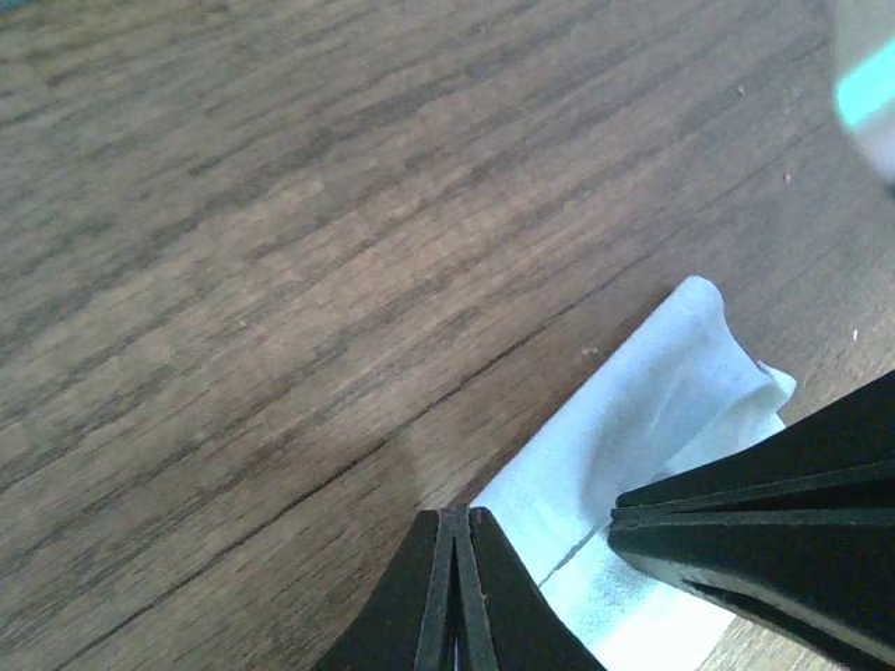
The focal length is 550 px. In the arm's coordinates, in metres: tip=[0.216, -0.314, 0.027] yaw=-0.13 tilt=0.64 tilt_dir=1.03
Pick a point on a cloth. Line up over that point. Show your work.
Cloth: at (678, 399)
Going straight down, the gripper lands at: (428, 519)
Error right in the picture: about 0.062 m
Error up in the picture: about 0.024 m
Picture right, in the arm's axes = (cos(yaw), sin(yaw)) = (cos(-0.13), sin(-0.13)) = (0.992, -0.130)
Picture up, in the arm's axes = (-sin(yaw), cos(yaw)) = (0.130, 0.992)
Move = error right * picture right + error up * picture up = 0.062 * (0.992, -0.130) + 0.024 * (0.130, 0.992) = (0.065, 0.016) m
New position = tip + move = (0.216, -0.314) + (0.065, 0.016) = (0.281, -0.298) m
Length of the move = sqrt(0.065^2 + 0.016^2) = 0.067 m
Lined up already (within 0.02 m)? 0.067 >= 0.02, so no
